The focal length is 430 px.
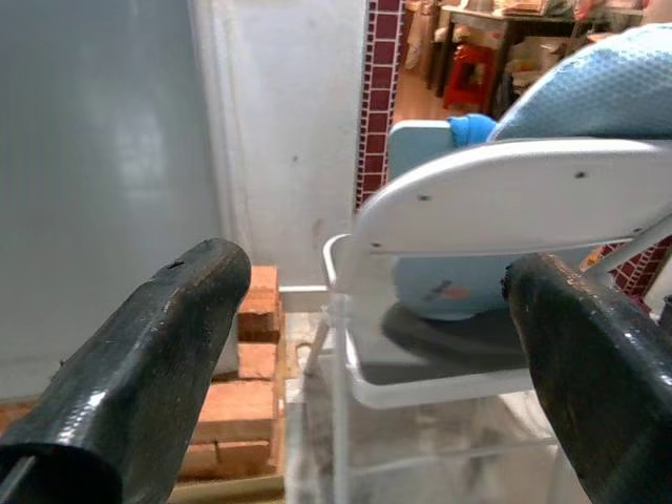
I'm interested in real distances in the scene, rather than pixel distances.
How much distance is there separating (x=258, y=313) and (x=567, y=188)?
72.5 centimetres

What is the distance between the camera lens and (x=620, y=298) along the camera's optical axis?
7.5cm

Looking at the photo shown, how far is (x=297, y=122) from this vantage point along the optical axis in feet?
3.249

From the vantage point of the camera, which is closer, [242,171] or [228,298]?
[228,298]

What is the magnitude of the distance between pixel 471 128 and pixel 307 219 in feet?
1.652

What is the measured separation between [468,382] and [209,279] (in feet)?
1.920

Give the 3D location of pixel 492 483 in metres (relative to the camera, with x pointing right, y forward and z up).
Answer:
(0.326, 0.863, -0.483)

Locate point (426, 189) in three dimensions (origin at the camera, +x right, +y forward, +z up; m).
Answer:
(0.083, 0.378, 0.052)

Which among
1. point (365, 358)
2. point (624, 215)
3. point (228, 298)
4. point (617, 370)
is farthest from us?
point (365, 358)

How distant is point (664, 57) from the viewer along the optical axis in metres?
0.349

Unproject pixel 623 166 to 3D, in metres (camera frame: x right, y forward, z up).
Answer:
(0.260, 0.378, 0.074)

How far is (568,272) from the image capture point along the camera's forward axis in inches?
3.27

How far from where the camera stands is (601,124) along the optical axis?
37.5cm

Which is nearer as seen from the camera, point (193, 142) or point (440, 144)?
point (193, 142)

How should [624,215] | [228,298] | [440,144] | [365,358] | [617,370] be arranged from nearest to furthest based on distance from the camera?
[617,370] → [228,298] → [624,215] → [365,358] → [440,144]

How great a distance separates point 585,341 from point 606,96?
38.0 centimetres

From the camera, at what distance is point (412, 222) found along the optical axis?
417 mm

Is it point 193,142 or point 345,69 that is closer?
point 193,142

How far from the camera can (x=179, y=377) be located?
0.069 metres

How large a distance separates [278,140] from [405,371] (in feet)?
2.097

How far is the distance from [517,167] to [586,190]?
0.092 meters

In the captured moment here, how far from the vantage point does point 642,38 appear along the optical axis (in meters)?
0.352

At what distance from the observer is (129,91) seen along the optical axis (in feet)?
1.711
